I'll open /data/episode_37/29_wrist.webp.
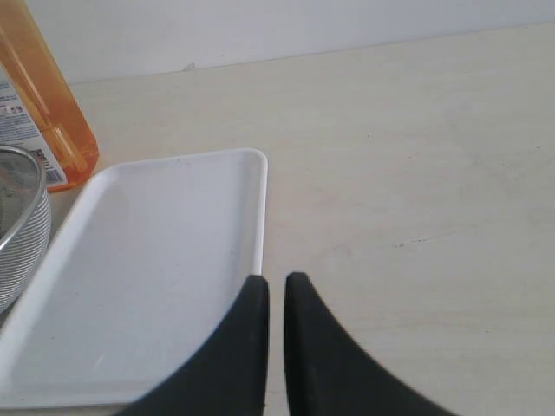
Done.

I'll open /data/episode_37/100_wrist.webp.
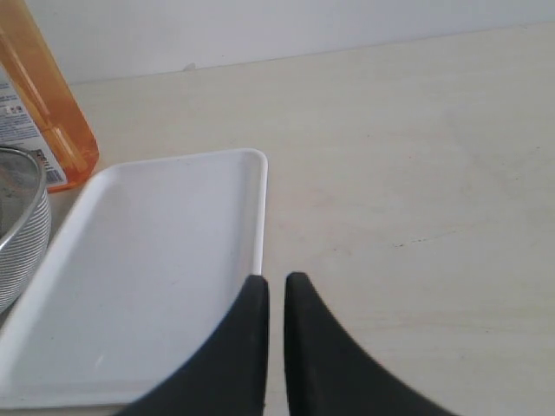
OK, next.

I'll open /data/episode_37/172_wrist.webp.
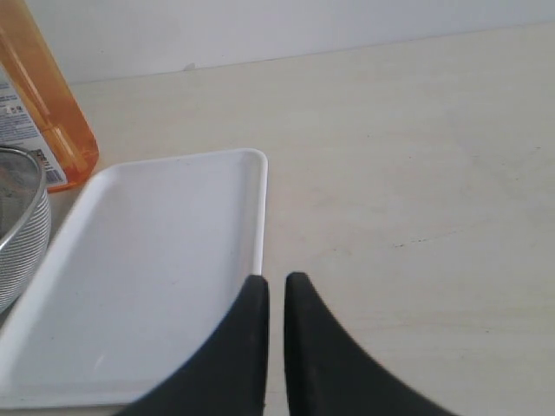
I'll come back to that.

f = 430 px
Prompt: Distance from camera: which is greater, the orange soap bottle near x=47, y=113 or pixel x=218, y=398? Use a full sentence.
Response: Of the orange soap bottle near x=47, y=113 and pixel x=218, y=398, the one sitting further away is the orange soap bottle near x=47, y=113.

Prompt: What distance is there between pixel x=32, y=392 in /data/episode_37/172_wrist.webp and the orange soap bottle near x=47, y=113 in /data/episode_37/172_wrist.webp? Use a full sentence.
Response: The distance from pixel x=32, y=392 in /data/episode_37/172_wrist.webp to the orange soap bottle near x=47, y=113 in /data/episode_37/172_wrist.webp is 259 millimetres.

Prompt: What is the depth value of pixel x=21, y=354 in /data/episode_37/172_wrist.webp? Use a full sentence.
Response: Along the camera's viewing axis, pixel x=21, y=354 in /data/episode_37/172_wrist.webp is 321 millimetres out.

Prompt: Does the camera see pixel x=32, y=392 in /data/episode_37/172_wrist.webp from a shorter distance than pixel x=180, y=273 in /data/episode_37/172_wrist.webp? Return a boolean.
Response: True

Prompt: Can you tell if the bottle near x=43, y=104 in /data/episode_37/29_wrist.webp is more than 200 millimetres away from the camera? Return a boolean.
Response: True

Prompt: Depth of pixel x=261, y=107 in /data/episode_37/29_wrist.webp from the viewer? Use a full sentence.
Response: Pixel x=261, y=107 in /data/episode_37/29_wrist.webp appears at a camera distance of 562 millimetres.

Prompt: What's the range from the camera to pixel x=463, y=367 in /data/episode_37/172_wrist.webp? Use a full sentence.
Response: The distance between the camera and pixel x=463, y=367 in /data/episode_37/172_wrist.webp comes out to 257 millimetres.

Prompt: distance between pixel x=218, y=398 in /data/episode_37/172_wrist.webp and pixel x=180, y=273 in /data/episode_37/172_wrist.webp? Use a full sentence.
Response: In the real scene, pixel x=218, y=398 in /data/episode_37/172_wrist.webp and pixel x=180, y=273 in /data/episode_37/172_wrist.webp are separated by 303 millimetres, point to point.

